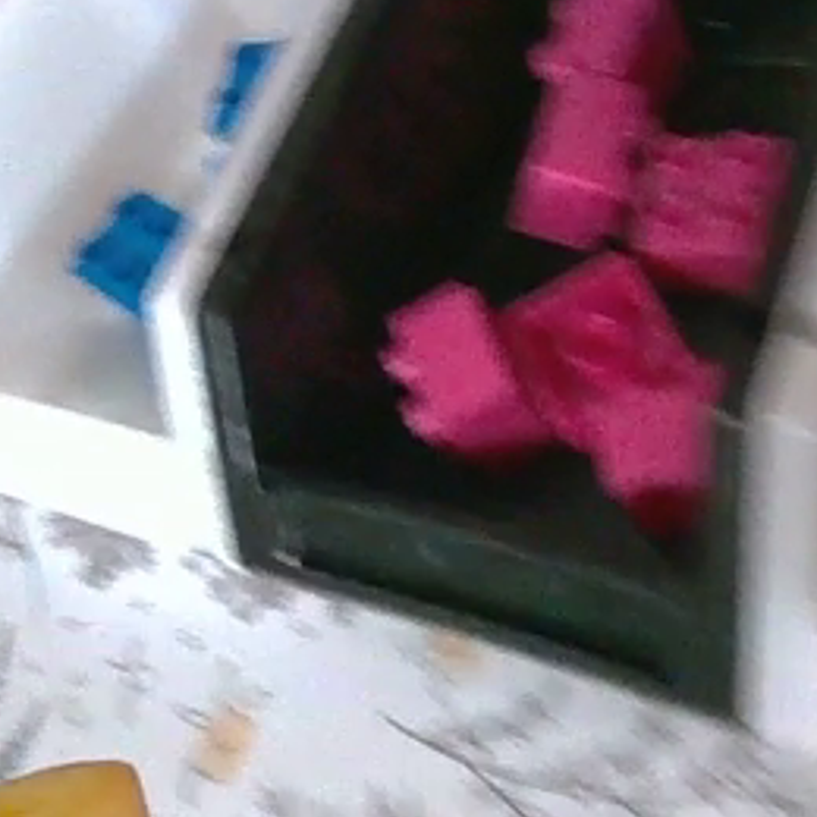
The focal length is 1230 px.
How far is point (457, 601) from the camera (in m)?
0.250
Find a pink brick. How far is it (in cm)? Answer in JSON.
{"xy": [573, 186], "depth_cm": 28.6}
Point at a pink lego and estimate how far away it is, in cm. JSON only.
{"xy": [708, 196], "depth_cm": 28.4}
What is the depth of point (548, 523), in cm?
27.7
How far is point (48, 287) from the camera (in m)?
0.353
